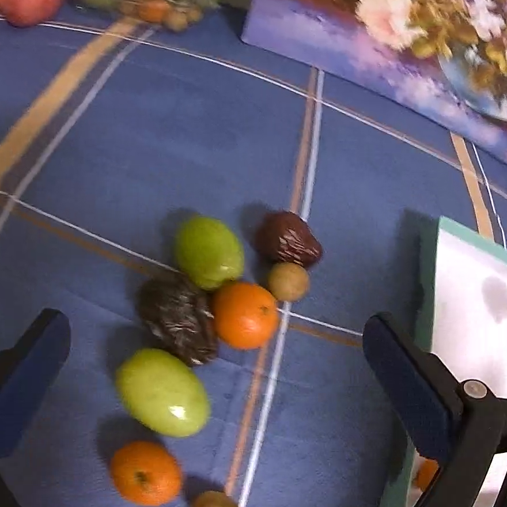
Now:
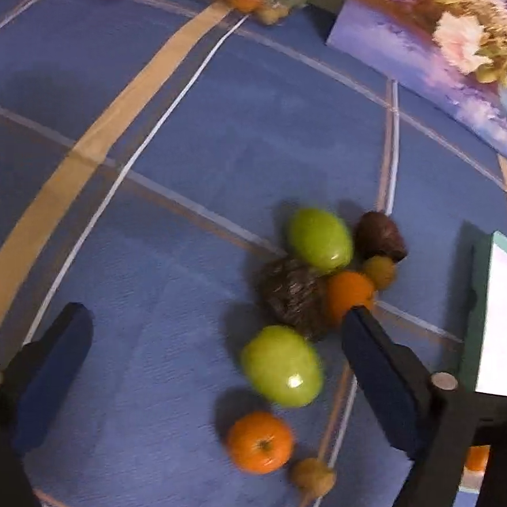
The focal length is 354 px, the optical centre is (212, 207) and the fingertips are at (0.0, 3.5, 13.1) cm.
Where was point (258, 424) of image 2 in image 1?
[135, 455]
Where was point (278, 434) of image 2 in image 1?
[157, 466]
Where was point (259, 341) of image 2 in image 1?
[132, 367]
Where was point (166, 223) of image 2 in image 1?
[50, 248]
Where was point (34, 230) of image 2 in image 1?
out of view
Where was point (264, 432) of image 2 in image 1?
[141, 464]
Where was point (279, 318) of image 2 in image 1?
[159, 340]
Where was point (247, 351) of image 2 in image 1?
[121, 377]
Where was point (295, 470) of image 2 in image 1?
[195, 504]
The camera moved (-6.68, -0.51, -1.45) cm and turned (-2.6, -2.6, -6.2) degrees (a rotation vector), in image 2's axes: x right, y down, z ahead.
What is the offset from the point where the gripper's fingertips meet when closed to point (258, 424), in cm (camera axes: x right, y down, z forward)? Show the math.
Same point in image 1: (135, 455)
Lens distortion: too large to triangulate
Estimated depth ≈ 16.0 cm
Right of the camera ≈ 2.4 cm
Down from the camera ≈ 11.4 cm
Offset = (right, down, depth) - fingertips = (2.4, 11.4, 16.0) - (0.0, 3.5, 13.1) = (2.4, 7.9, 2.9) cm
Between the fingers? no
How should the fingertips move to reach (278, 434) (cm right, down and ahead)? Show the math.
Same point in image 1: (157, 466)
Lens distortion: too large to triangulate
Estimated depth ≈ 15.6 cm
Right of the camera ≈ 3.4 cm
Down from the camera ≈ 11.9 cm
Offset = (right, down, depth) - fingertips = (3.4, 11.9, 15.6) - (0.0, 3.5, 13.1) = (3.4, 8.4, 2.5) cm
Between the fingers? no
